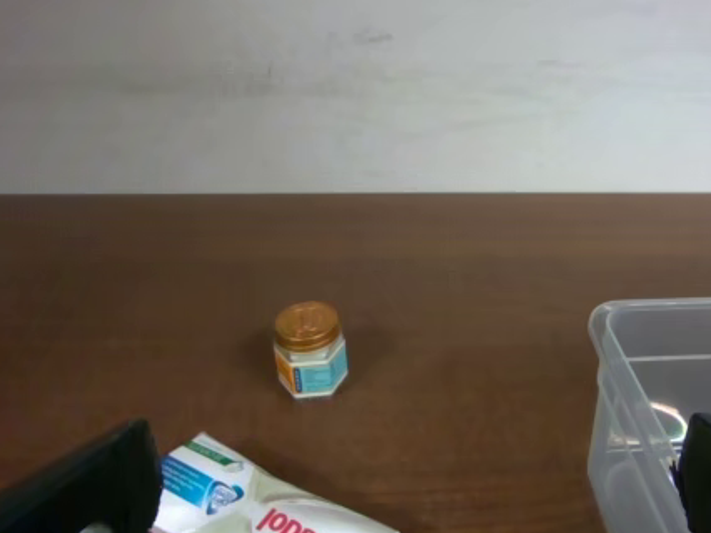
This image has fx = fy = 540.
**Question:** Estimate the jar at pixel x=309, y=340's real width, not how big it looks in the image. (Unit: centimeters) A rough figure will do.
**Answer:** 4

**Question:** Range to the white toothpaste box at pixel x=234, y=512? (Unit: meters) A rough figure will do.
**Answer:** 0.24

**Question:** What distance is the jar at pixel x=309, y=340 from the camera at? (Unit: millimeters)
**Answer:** 324

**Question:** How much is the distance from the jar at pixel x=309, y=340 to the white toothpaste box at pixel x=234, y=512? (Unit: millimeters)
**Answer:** 107

